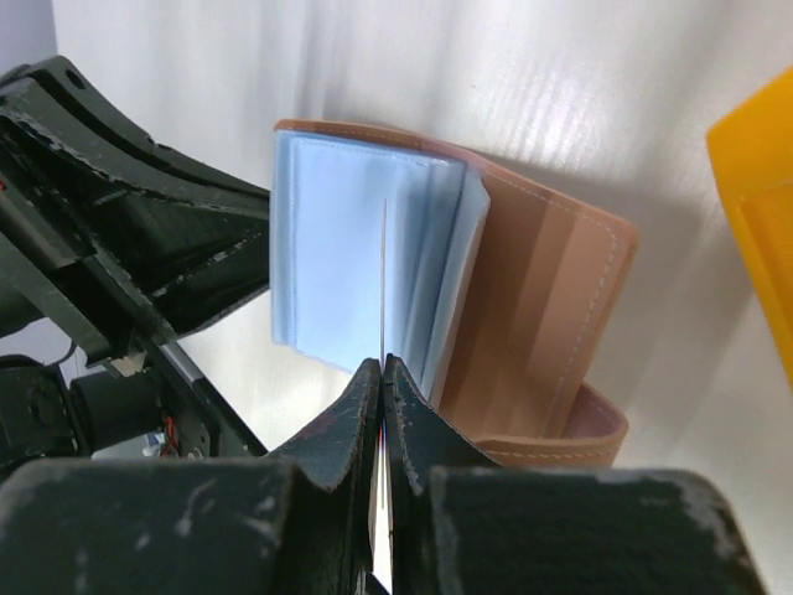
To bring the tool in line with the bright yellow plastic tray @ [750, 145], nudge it right.
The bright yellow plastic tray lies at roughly 8.2 cm from the camera.
